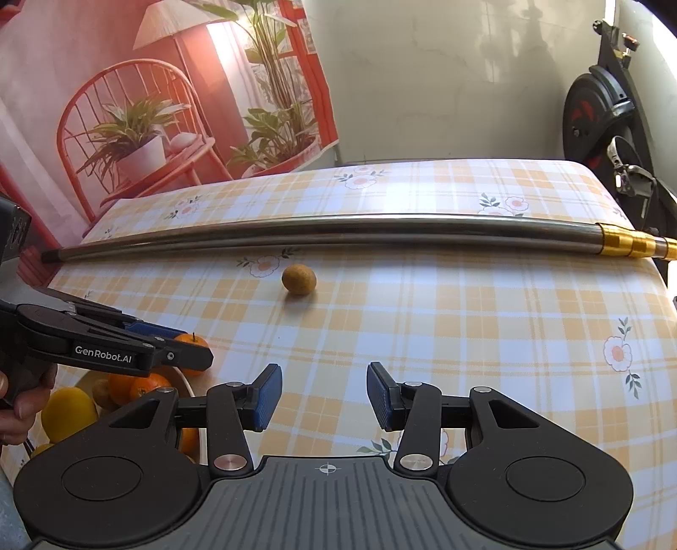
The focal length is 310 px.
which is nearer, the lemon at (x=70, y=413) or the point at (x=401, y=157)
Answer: lemon at (x=70, y=413)
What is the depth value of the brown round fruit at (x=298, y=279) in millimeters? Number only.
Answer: 262
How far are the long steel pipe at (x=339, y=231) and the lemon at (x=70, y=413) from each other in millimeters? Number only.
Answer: 298
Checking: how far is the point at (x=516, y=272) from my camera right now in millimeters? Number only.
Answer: 231
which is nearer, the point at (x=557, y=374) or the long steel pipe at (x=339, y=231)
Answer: point at (x=557, y=374)
